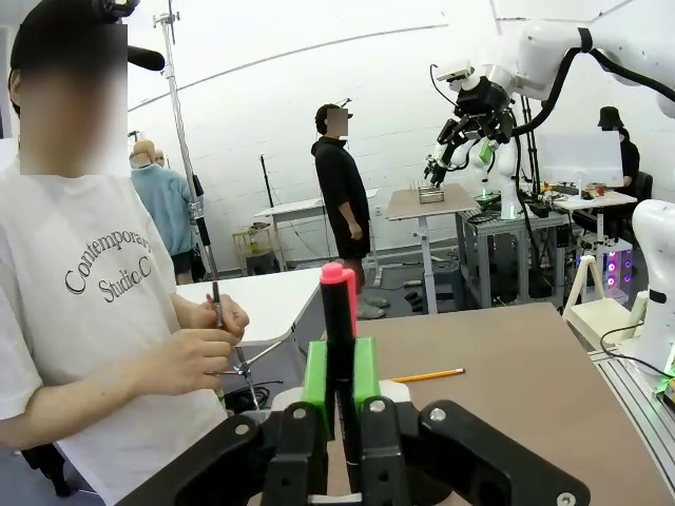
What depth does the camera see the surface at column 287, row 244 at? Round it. 456 cm
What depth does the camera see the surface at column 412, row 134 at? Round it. 395 cm
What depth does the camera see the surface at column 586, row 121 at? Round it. 351 cm
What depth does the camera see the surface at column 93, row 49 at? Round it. 34 cm
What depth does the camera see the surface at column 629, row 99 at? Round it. 296 cm
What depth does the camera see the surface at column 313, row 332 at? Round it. 302 cm
